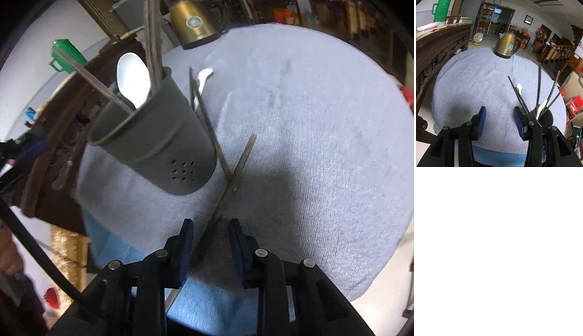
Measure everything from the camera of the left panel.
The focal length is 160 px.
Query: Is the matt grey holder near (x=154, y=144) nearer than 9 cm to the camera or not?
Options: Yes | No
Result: No
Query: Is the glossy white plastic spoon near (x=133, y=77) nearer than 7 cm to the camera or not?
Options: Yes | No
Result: No
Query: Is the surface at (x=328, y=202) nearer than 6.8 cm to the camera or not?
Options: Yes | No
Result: No
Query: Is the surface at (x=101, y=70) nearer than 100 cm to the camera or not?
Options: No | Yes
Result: Yes
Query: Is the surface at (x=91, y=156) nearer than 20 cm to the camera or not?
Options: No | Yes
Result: No
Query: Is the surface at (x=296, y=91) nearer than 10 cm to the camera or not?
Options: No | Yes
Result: No
